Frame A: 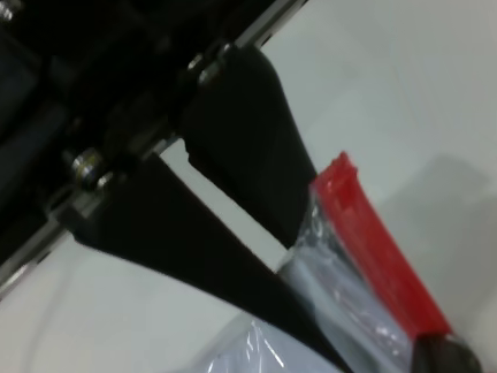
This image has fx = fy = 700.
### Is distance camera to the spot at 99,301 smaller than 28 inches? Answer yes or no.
yes

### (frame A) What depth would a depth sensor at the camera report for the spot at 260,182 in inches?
5.9

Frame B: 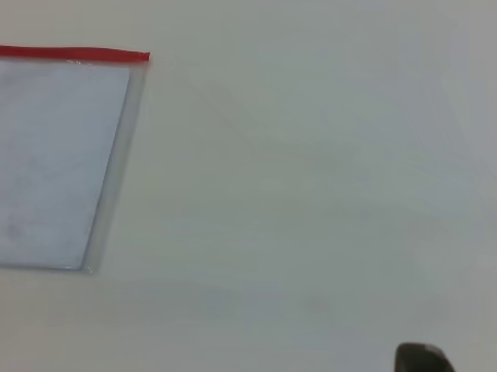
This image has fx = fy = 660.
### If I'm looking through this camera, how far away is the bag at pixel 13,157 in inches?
22.9

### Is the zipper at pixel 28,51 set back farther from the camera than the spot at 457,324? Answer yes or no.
yes

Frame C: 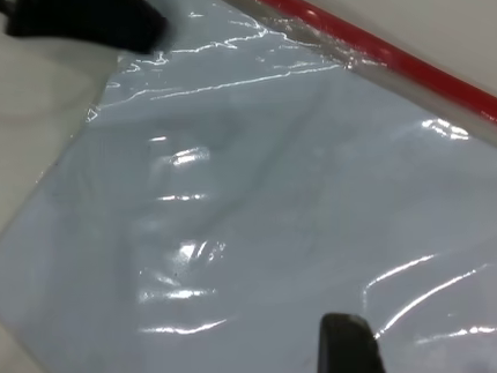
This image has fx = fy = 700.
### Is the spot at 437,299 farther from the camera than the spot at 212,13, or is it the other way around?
spot at 212,13

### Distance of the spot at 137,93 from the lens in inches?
15.2

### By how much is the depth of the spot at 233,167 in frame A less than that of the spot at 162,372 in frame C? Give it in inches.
7.3

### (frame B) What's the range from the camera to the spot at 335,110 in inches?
24.1

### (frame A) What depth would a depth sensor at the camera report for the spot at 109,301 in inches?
12.5

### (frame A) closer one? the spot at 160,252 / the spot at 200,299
spot at 160,252

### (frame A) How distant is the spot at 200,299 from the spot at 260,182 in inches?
6.2

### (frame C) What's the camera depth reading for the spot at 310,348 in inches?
12.4

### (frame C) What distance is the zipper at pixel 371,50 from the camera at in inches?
13.6

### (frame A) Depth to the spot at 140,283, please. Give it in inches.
12.4

